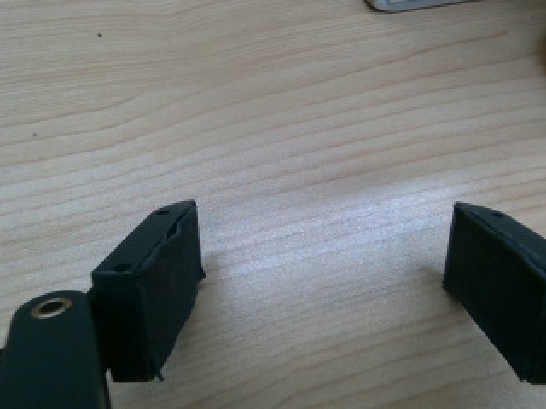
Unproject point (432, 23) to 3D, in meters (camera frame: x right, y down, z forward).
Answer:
(0.070, -0.080, 0.159)

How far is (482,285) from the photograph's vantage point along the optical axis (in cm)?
7.6

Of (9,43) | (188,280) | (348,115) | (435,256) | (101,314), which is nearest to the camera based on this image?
(101,314)

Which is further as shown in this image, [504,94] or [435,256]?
[504,94]

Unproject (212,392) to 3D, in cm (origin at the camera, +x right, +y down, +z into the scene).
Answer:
(-1.5, 4.7, 9.2)

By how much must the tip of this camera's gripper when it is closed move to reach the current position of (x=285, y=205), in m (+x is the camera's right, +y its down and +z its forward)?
(-0.010, -0.007, 0.004)

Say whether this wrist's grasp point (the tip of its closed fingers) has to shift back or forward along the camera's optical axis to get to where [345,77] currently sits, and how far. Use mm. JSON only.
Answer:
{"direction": "forward", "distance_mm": 31}

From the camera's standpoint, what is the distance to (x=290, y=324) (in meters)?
0.10

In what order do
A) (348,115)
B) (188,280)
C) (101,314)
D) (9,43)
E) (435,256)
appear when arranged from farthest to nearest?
(9,43)
(348,115)
(435,256)
(188,280)
(101,314)

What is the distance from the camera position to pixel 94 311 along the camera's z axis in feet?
0.21

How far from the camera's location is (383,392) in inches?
3.55

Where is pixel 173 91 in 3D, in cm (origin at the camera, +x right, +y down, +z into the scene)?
(-3.8, -4.3, 14.3)

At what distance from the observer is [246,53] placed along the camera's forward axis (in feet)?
0.50

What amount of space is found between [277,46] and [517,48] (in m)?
0.10

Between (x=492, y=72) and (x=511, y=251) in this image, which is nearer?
(x=511, y=251)

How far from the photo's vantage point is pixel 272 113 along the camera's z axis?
0.14m

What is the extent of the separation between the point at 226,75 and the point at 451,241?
10.3 cm

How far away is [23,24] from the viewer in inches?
6.52

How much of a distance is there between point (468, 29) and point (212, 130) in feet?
0.39

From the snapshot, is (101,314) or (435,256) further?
(435,256)

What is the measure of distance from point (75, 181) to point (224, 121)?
0.175ft

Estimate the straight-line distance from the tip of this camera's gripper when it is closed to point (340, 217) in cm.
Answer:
0.8

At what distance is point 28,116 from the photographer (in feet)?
0.45

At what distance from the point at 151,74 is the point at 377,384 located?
0.441 ft

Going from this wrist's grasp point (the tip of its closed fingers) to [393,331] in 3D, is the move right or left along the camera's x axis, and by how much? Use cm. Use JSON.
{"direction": "right", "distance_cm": 1.8}

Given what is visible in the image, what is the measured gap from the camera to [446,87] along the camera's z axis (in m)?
0.14

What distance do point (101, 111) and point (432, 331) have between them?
0.13 meters
